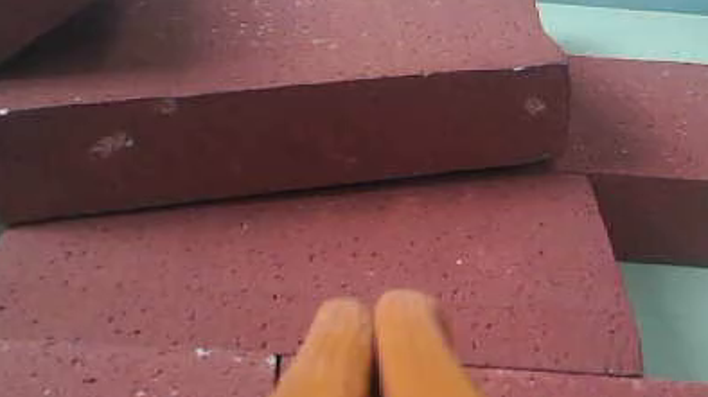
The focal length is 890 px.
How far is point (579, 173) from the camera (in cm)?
39.6
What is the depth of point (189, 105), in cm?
33.9
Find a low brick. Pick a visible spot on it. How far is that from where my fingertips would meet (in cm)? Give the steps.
Where the fingertips would meet: pixel (376, 362), depth ≈ 12.0 cm
Low brick: pixel (511, 250), depth ≈ 34.8 cm
Ahead = object depth − fingertip depth = 34.8 − 12.0 = 22.8 cm
Right of the fingertips ≈ 5.2 cm
Down from the fingertips ≈ 1.7 cm
Distance = √(ahead² + right² + down²) = √(22.8² + 5.2² + 1.7²) = 23.4 cm
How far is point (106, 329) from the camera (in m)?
0.30
